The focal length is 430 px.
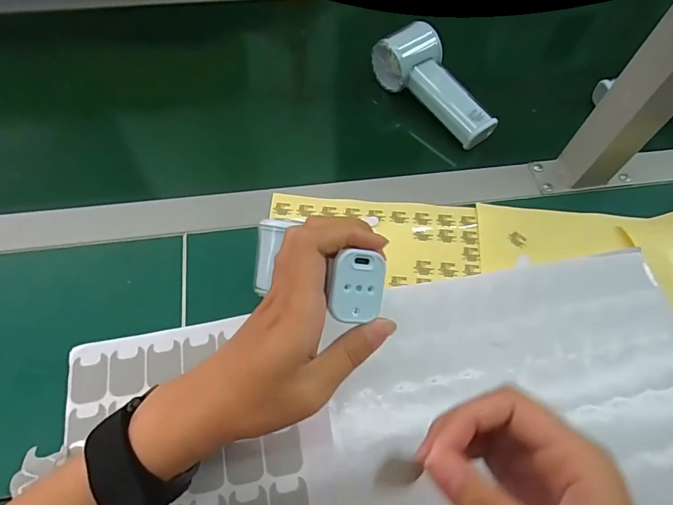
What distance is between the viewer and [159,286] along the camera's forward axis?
14.55 inches

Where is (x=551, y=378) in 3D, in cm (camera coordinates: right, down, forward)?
(16.7, 9.8, 33.5)

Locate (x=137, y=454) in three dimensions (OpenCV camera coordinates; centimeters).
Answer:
(-10.1, 10.2, 21.8)

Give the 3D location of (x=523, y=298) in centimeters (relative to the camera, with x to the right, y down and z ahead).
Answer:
(15.8, 3.9, 36.5)

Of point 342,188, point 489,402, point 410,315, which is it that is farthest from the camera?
point 342,188

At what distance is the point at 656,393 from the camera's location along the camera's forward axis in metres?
0.321

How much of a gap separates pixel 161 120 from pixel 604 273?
93.2cm

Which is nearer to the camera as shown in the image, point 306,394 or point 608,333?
point 306,394

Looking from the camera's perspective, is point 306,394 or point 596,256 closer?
point 306,394

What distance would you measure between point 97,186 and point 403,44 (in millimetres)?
819

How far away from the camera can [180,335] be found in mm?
335

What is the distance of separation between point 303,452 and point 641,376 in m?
0.263

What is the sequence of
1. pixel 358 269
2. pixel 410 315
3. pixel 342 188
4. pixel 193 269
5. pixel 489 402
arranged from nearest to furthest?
pixel 489 402, pixel 358 269, pixel 410 315, pixel 193 269, pixel 342 188

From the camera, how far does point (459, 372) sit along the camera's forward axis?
1.084 feet

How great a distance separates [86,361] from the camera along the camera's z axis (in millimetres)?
322

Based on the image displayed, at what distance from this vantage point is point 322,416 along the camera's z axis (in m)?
0.304

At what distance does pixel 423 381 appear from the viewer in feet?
1.057

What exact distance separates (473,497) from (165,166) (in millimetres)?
1021

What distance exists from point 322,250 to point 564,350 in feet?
0.792

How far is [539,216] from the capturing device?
0.412 metres

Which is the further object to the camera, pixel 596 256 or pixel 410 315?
pixel 596 256

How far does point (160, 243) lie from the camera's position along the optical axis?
0.389 metres

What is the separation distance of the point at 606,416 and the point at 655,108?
241 mm
